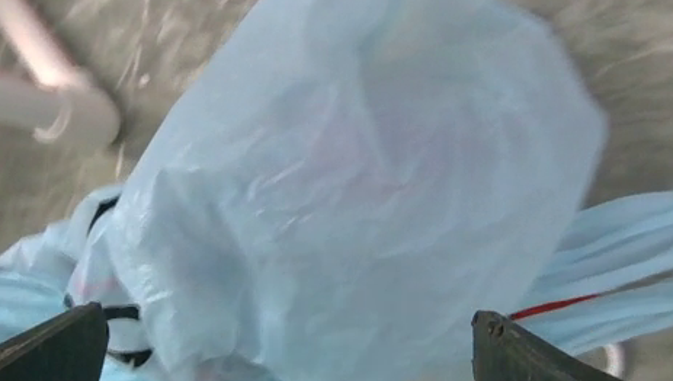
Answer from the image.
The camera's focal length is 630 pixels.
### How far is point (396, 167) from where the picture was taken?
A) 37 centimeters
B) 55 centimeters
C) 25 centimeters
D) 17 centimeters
D)

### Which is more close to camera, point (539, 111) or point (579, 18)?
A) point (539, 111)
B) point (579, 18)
A)

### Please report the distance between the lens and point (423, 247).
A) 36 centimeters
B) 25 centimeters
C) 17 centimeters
C)

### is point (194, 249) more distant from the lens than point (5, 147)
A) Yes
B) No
B)

